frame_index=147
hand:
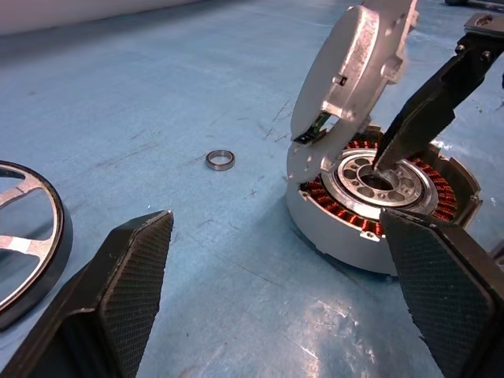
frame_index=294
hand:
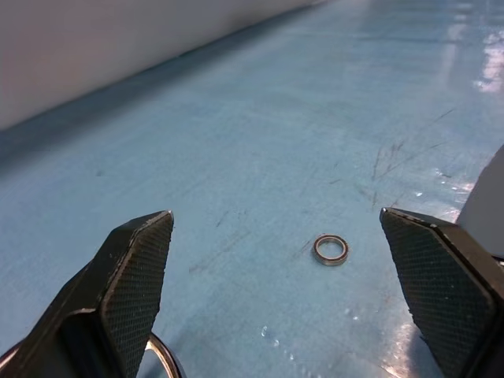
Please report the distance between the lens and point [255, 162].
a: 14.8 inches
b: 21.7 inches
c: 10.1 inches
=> c
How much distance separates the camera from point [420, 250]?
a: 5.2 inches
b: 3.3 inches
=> b
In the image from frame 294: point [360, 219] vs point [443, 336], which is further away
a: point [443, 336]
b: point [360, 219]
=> b
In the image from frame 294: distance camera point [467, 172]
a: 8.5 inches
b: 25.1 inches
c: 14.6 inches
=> a
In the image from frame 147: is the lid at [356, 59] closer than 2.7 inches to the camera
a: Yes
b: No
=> b
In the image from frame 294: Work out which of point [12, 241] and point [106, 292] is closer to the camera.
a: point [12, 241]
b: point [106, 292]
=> b
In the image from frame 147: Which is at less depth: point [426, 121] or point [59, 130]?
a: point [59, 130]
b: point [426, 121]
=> b
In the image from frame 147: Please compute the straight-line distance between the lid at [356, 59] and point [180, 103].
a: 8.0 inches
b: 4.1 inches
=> a
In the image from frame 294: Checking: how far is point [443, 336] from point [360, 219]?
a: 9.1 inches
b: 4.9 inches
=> b
